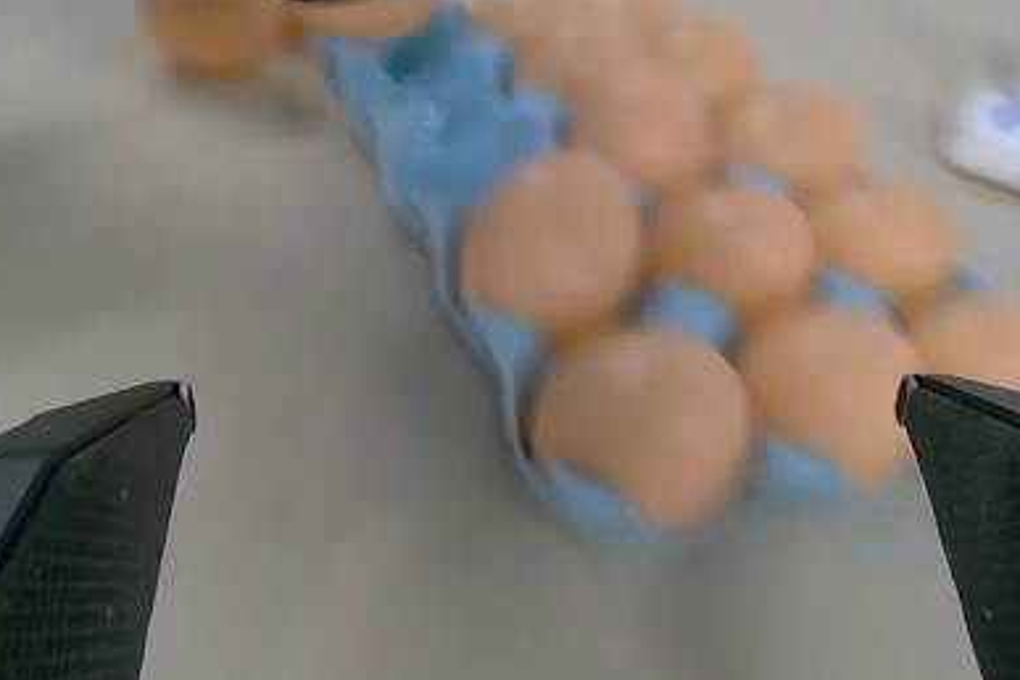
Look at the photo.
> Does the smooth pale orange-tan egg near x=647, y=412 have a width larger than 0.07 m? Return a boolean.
False
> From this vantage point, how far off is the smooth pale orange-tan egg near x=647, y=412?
The smooth pale orange-tan egg near x=647, y=412 appears at a camera distance of 0.202 m.
